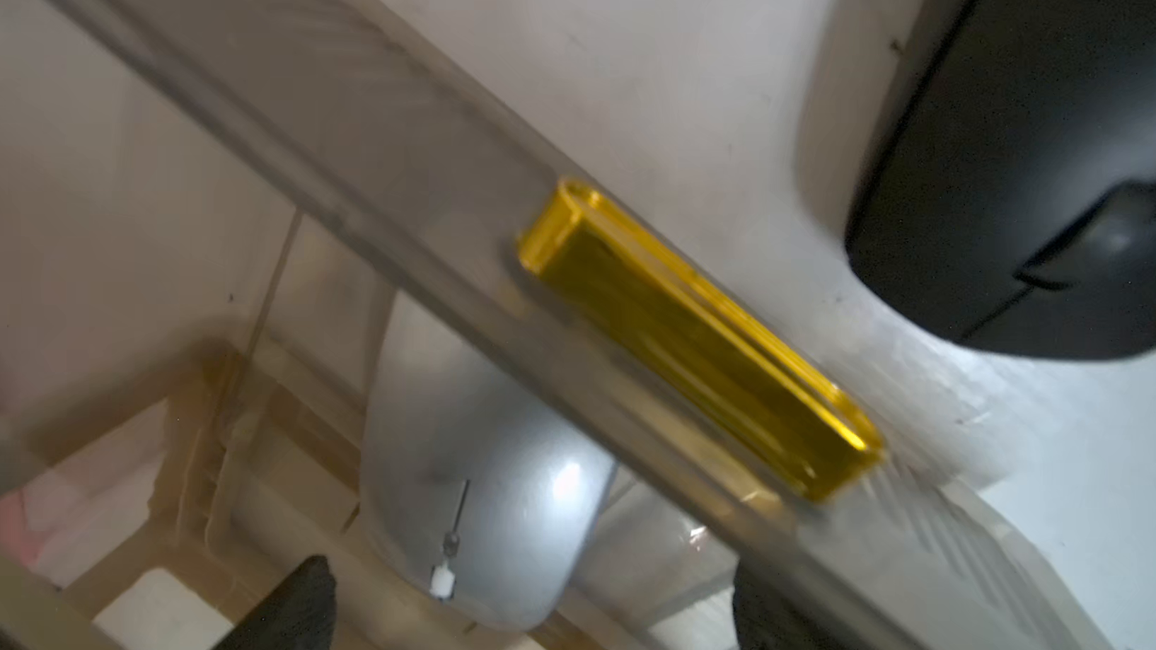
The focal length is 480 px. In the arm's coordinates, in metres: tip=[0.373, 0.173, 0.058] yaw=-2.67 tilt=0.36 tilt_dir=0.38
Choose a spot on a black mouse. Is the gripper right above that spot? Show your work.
Black mouse: pixel (1021, 234)
Going straight down, the gripper lands at: (554, 520)
Offset right in the picture ≈ 0.067 m
Offset up in the picture ≈ 0.067 m
Picture right, in the arm's axes = (cos(yaw), sin(yaw)) = (cos(-2.67), sin(-2.67)) = (-0.891, -0.454)
Picture up, in the arm's axes = (-sin(yaw), cos(yaw)) = (0.454, -0.891)
Move = offset right × picture right + offset up × picture up = 0.067 × (-0.891, -0.454) + 0.067 × (0.454, -0.891) = (-0.029, -0.090) m
Target = tip + move = (0.373, 0.173) + (-0.029, -0.090) = (0.344, 0.083) m
Distance to move = √((-0.029)² + (-0.090)²) = 0.095 m
Lined up (within 0.02 m)? 0.095 ≥ 0.02, so no
